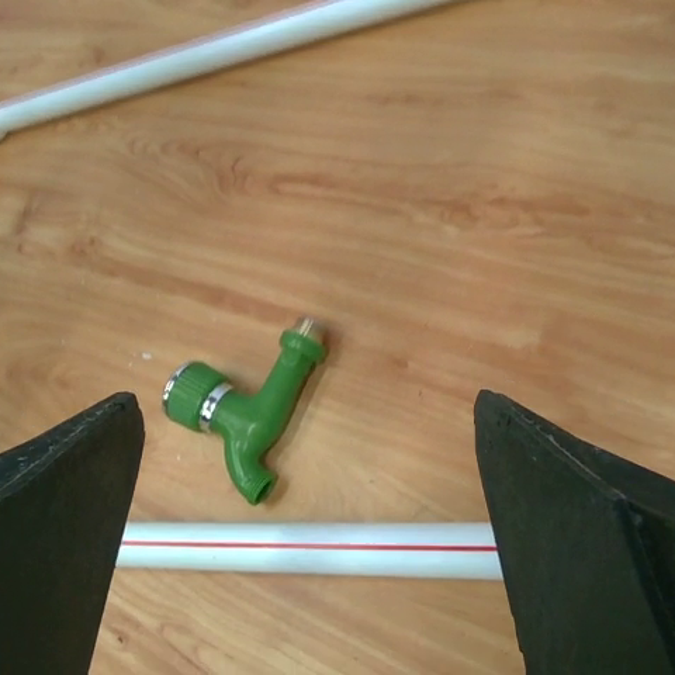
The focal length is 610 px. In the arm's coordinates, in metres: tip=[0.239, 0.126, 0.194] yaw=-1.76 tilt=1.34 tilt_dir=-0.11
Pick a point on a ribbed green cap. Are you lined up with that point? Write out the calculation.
Ribbed green cap: at (194, 380)
Where the gripper would land, going straight down: (426, 518)
Gap right in the image ≈ -0.119 m
Gap up in the image ≈ 0.078 m
Image right, in the arm's axes = (cos(yaw), sin(yaw)) = (cos(-1.76), sin(-1.76)) = (-0.188, -0.982)
Image up, in the arm's axes = (-sin(yaw), cos(yaw)) = (0.982, -0.188)
Move = gap right × image right + gap up × image up = -0.119 × (-0.188, -0.982) + 0.078 × (0.982, -0.188) = (0.099, 0.102) m
Target = tip + move = (0.239, 0.126) + (0.099, 0.102) = (0.338, 0.228) m
Distance to move = √(0.099² + 0.102²) = 0.142 m
Lined up (within 0.02 m)? 0.142 ≥ 0.02, so no
